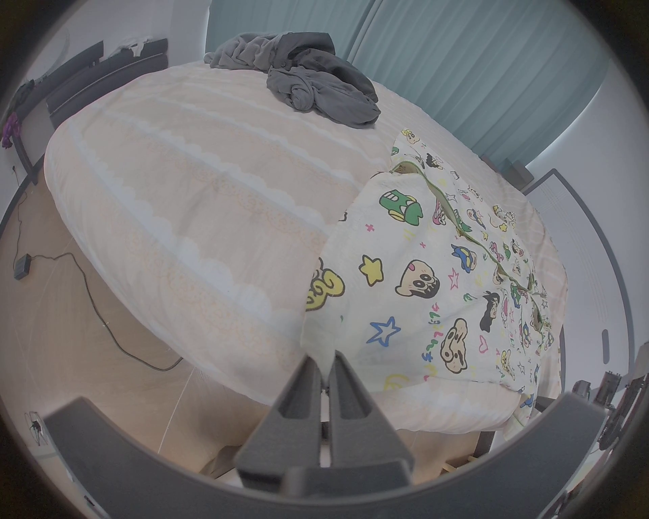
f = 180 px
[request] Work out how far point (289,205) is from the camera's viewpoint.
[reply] 0.137 metres
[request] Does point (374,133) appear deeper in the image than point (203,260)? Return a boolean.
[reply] true
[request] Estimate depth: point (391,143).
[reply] 0.275 metres
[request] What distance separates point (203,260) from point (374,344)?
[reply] 0.123 metres
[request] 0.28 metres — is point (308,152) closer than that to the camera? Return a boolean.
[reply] true
